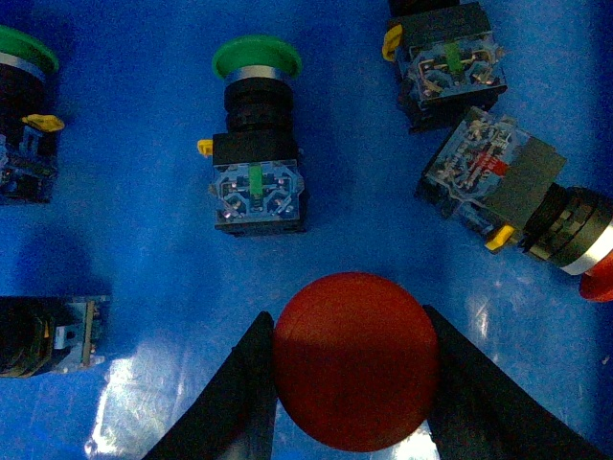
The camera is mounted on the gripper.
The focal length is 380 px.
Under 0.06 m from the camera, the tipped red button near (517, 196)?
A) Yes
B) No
B
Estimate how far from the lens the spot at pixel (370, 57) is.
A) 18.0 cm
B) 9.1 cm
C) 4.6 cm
A
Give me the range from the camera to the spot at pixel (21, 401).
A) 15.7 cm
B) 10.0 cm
A
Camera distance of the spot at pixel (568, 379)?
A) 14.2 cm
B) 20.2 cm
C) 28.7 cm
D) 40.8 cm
A
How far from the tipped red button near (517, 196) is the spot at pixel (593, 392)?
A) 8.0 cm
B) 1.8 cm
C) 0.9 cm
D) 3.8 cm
A
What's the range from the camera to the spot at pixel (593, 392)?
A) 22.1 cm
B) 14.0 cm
B
